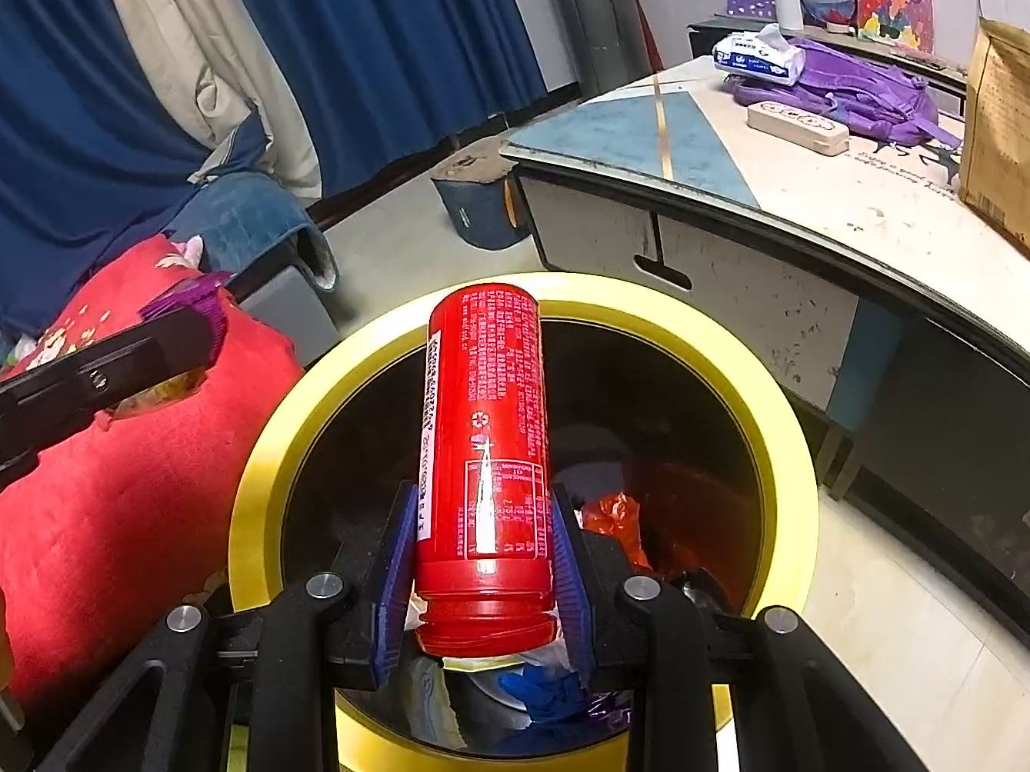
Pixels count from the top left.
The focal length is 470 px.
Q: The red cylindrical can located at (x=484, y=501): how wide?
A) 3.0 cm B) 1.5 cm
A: A) 3.0 cm
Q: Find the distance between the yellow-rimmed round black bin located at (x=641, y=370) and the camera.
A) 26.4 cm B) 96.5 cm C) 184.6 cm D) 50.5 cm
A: A) 26.4 cm
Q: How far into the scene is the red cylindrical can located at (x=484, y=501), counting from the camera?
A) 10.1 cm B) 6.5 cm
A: A) 10.1 cm
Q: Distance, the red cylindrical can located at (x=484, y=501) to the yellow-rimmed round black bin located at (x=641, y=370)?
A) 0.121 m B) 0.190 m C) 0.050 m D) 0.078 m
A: B) 0.190 m
